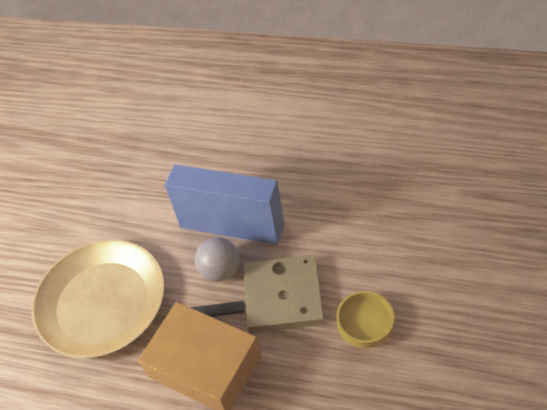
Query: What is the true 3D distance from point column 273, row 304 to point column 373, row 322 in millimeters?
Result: 122 mm
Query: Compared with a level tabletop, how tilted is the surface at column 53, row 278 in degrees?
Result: 37 degrees
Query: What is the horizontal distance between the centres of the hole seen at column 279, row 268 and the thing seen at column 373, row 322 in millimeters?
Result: 127 mm
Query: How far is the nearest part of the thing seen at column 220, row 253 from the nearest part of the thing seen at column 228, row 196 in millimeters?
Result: 26 mm
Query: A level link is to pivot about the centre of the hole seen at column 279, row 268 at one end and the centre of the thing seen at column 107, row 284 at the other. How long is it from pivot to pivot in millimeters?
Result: 235 mm
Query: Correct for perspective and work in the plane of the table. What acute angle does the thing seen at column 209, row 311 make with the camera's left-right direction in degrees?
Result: 5 degrees
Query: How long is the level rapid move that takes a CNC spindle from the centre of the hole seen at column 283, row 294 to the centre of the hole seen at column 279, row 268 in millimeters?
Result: 39 mm
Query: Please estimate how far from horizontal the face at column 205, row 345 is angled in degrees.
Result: 0 degrees
